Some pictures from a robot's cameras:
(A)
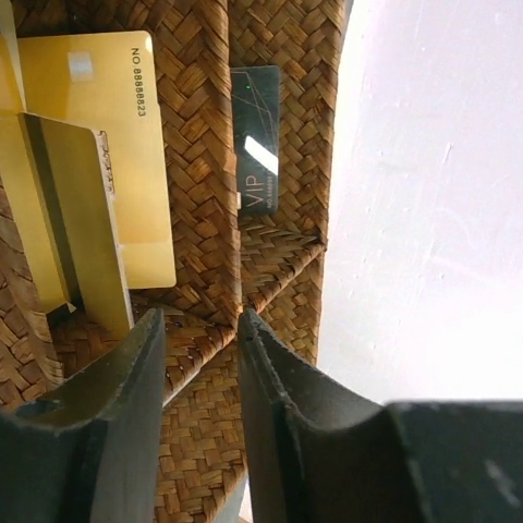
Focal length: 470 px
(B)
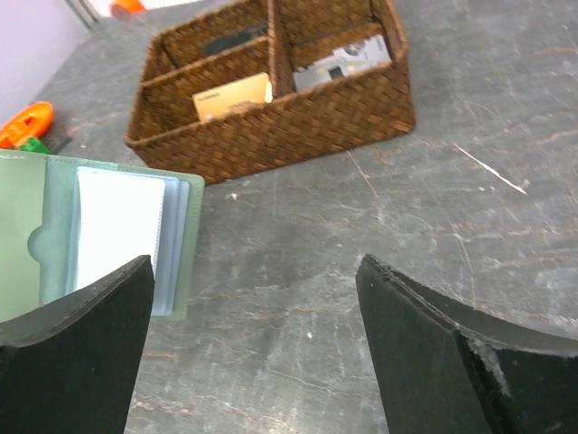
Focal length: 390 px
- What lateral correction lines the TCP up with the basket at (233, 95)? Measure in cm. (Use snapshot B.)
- 2.6 centimeters to the left
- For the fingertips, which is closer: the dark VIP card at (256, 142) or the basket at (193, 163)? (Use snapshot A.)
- the basket
